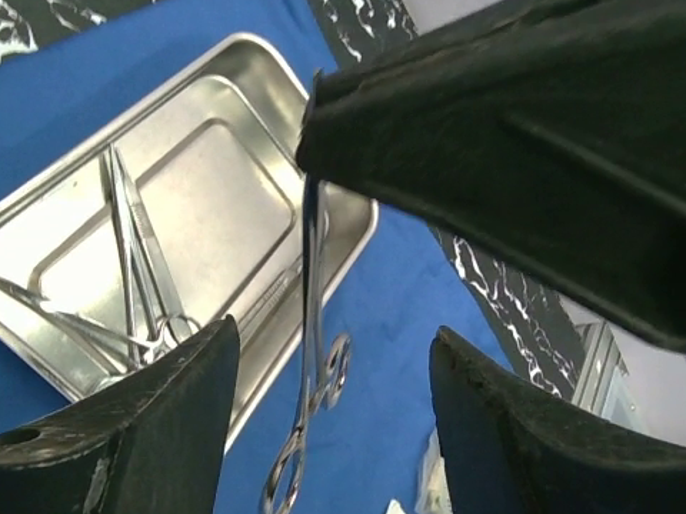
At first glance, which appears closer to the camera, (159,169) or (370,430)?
(159,169)

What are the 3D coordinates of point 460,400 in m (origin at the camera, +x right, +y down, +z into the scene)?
(0.023, 0.028, 0.109)

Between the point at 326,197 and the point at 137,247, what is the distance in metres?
0.147

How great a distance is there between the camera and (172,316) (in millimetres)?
323

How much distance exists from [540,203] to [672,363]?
78.1cm

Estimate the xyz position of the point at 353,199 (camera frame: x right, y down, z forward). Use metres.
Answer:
(0.008, -0.042, 0.411)

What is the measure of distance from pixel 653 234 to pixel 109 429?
0.309 feet

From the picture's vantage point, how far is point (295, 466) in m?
0.359

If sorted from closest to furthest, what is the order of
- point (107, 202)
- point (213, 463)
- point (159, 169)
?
point (213, 463) < point (107, 202) < point (159, 169)

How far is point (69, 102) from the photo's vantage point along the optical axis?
30.3 centimetres

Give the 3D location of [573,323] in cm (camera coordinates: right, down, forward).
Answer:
(29.5, 8.5, 71.6)

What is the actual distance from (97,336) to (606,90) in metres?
0.275

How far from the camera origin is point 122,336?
0.301 meters

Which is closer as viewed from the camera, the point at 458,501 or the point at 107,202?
the point at 458,501

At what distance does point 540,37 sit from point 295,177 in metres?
0.337

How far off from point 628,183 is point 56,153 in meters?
0.286

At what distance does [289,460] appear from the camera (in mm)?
358

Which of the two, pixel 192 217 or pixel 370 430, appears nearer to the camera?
pixel 192 217

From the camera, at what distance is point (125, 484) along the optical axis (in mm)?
73

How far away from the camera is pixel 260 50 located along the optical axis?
1.179 ft

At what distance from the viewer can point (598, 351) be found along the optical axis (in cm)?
74.1

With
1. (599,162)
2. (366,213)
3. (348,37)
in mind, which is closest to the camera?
(599,162)

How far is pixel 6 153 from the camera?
0.276 m
